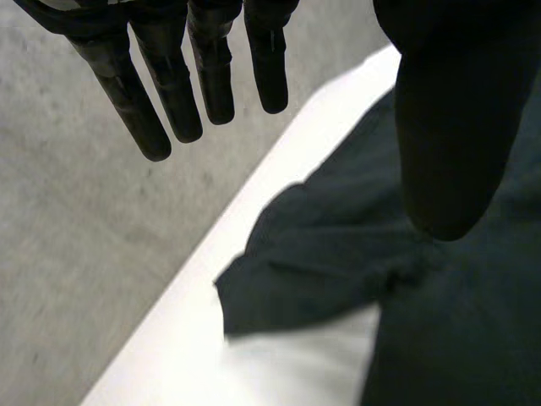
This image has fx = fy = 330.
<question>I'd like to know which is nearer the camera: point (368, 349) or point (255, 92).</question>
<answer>point (368, 349)</answer>
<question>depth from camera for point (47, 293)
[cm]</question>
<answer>51.9</answer>
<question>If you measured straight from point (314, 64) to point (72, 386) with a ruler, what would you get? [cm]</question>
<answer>93.3</answer>
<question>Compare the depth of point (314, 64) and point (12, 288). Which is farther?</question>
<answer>point (314, 64)</answer>
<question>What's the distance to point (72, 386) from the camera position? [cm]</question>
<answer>52.4</answer>
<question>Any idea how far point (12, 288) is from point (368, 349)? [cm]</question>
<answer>52.3</answer>
